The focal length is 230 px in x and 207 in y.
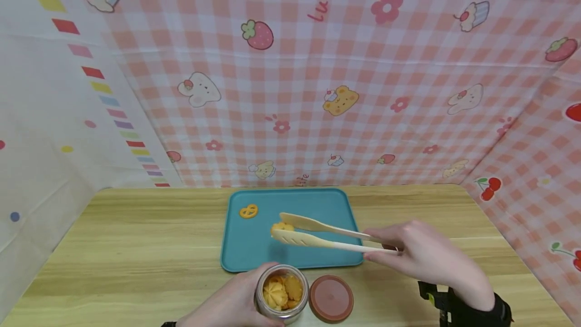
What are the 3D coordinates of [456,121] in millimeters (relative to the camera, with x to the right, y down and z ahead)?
(352, -101, 486)

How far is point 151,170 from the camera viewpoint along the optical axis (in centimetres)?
54.8

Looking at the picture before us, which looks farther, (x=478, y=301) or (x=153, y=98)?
(x=153, y=98)

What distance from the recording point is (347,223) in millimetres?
537

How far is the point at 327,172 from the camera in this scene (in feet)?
1.963

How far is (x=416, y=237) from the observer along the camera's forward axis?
30.7cm

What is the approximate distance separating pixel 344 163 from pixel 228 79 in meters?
0.341

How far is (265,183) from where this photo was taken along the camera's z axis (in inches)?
23.96

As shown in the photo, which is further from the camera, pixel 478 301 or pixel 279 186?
pixel 279 186

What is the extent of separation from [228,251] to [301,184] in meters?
0.261

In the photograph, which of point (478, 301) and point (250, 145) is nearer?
point (478, 301)

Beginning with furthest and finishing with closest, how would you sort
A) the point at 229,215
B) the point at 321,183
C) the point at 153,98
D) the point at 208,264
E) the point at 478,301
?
the point at 321,183 → the point at 229,215 → the point at 208,264 → the point at 153,98 → the point at 478,301

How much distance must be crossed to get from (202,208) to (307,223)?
0.304 metres

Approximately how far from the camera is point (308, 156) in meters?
0.545

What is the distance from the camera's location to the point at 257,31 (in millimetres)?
323

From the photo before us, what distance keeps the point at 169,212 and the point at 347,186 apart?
46.4 centimetres

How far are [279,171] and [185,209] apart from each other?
0.828ft

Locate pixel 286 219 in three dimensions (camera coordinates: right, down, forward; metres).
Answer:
(-0.010, 0.111, 0.400)

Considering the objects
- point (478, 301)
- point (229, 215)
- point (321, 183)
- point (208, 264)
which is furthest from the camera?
point (321, 183)

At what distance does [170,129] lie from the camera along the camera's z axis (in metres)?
0.465

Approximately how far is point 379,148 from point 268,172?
0.277 metres

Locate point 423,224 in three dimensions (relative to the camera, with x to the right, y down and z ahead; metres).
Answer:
(0.184, 0.096, 0.320)

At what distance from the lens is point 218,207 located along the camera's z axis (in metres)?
0.574
